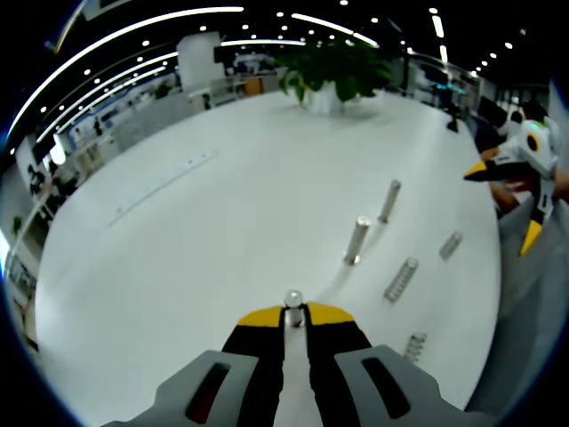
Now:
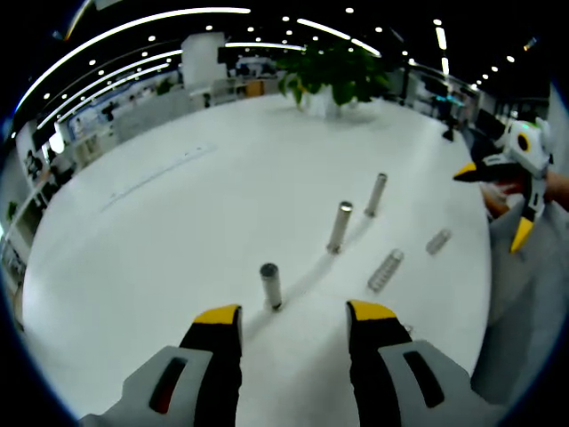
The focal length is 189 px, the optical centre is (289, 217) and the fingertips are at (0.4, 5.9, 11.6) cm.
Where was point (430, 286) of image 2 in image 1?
[443, 292]
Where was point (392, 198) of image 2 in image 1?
[403, 201]
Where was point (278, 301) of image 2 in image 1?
[300, 318]
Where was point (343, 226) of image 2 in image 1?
[360, 240]
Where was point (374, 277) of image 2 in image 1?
[391, 288]
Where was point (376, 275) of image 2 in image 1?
[393, 285]
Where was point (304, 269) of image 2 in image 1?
[323, 282]
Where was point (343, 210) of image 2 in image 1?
[360, 225]
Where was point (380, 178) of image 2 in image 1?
[394, 185]
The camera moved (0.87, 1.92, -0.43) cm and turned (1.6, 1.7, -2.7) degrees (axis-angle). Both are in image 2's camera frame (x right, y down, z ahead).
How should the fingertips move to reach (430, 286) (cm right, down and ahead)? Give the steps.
In image 1: (443, 292)
Lens distortion: too large to triangulate
Depth by eye ≈ 15.0 cm
Right of the camera ≈ 15.0 cm
Down from the camera ≈ 7.3 cm
From the fingertips = (right, down, depth) - fingertips = (15.0, 7.3, 15.0) - (0.4, 5.9, 11.6) = (14.6, 1.4, 3.4) cm
Between the fingers? no
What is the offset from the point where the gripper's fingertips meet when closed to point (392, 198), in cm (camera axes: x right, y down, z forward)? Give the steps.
In image 1: (403, 201)
Lens distortion: noticeable, but triangulation still works here
Corrected for the turn = (403, 201) rotated by (-1.6, -1.7, 2.7) degrees = (396, 212)
Shift in y = 212 - 198 = 14 px
Pixels from centre = 212 - 217 = -5 px
Depth = (focal length · move down - pixels from centre · move ahead) / shift = (189 · 1.92 - (-5) · (-0.43)) / 14 = (362.88 - 2.15) / 14 = 360.73 / 14 = 25.8 cm
Right of the camera ≈ 15.7 cm
Down from the camera ≈ -2.9 cm
From the fingertips = (right, down, depth) - fingertips = (15.7, -2.9, 25.8) - (0.4, 5.9, 11.6) = (15.3, -8.8, 14.2) cm
Between the fingers? no
